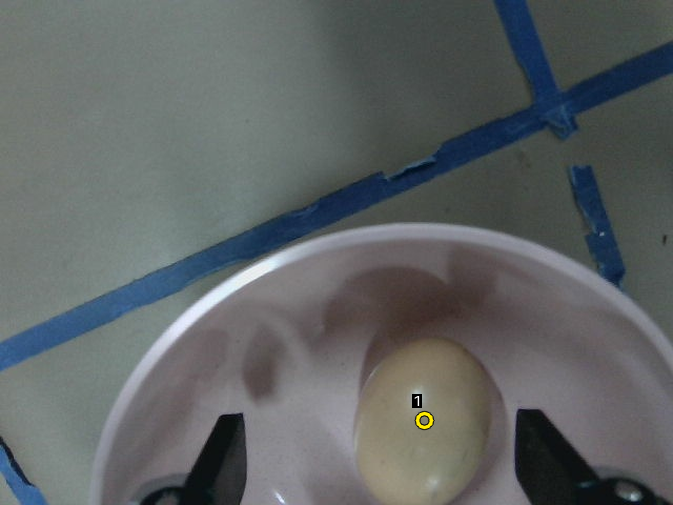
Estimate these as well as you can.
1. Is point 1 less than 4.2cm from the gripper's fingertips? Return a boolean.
True
